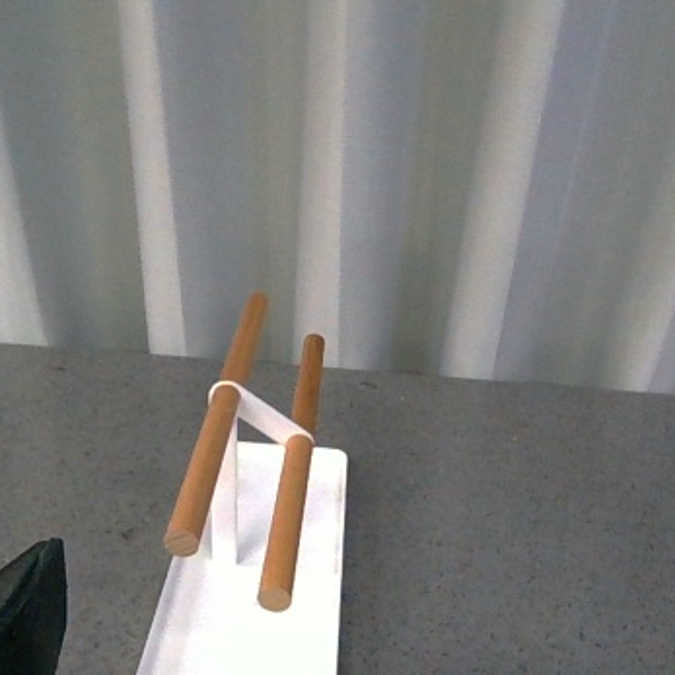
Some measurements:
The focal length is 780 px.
**Need to align with the white tray at (240, 662): what's my horizontal and vertical correction?
A: right by 4.5 centimetres / down by 26.4 centimetres
B: left by 4.5 centimetres / up by 26.4 centimetres
C: right by 4.5 centimetres / up by 26.4 centimetres
D: left by 4.5 centimetres / down by 26.4 centimetres**
D: left by 4.5 centimetres / down by 26.4 centimetres

**How far ahead of the fingertips, in the direction they point, is the white tray at (240, 662)?
A: 22.3 centimetres
B: 11.8 centimetres
C: 6.3 centimetres**
A: 22.3 centimetres

